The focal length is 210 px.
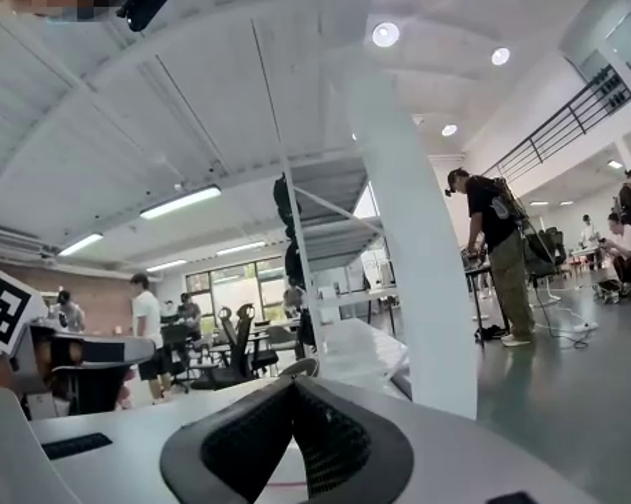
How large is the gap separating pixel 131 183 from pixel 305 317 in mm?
2832

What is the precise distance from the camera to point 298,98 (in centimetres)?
178.9

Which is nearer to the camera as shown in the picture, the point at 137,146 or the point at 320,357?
the point at 320,357

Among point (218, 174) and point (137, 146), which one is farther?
point (218, 174)

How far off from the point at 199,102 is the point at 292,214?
150.5 cm

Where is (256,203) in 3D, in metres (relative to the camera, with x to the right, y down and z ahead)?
(-1.042, -0.900, 3.641)

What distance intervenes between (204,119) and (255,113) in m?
0.498

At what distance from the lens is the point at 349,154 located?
4.098 ft

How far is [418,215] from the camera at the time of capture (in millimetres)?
876

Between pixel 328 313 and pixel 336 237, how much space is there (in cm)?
408.7

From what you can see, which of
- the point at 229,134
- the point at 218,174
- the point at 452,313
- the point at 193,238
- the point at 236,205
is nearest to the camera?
the point at 452,313

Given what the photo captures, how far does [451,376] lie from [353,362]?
22.79 inches

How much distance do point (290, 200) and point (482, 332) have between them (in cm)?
217.5

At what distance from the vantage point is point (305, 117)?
80.74 inches

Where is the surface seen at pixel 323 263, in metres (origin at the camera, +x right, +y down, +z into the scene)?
(0.084, 0.126, 2.266)

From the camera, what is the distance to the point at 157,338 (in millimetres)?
1892

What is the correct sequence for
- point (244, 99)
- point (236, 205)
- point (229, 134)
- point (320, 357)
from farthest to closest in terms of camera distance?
point (236, 205) → point (229, 134) → point (244, 99) → point (320, 357)

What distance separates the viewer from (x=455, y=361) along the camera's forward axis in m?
0.744

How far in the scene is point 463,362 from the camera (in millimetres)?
737

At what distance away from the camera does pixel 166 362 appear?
1.974 meters

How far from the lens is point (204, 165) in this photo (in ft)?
7.619

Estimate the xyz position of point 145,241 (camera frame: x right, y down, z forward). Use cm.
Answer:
(-371.5, -32.0, 372.4)

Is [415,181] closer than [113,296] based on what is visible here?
Yes
